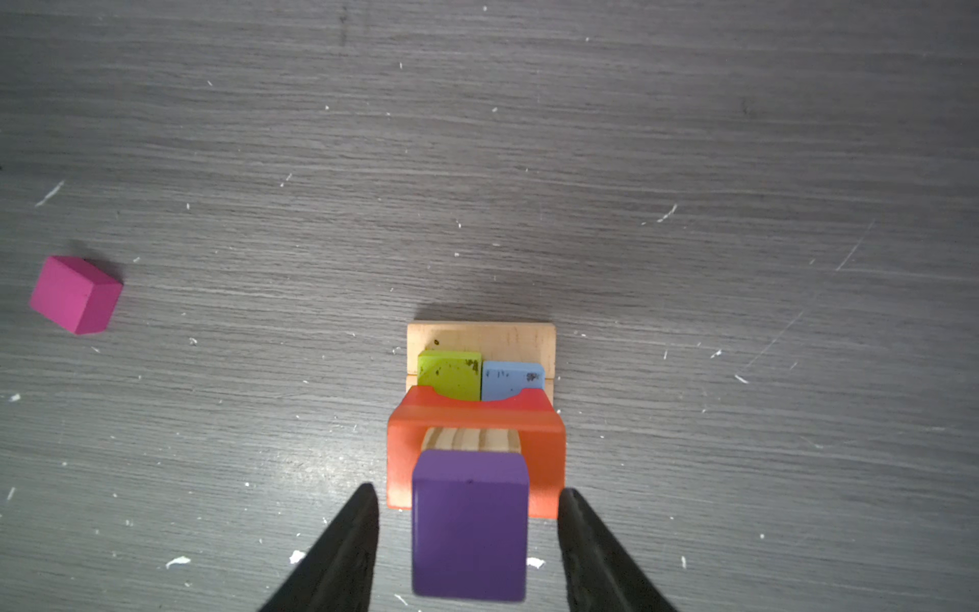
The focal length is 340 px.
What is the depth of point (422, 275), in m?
0.186
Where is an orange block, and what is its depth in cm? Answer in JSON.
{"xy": [525, 413], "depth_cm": 12.4}
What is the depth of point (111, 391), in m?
0.207
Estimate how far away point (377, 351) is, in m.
0.191
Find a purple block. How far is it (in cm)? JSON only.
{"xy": [470, 489], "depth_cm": 8.6}
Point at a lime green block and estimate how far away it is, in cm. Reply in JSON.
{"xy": [450, 371], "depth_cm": 15.8}
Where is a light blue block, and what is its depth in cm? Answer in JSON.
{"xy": [508, 377], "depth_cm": 15.7}
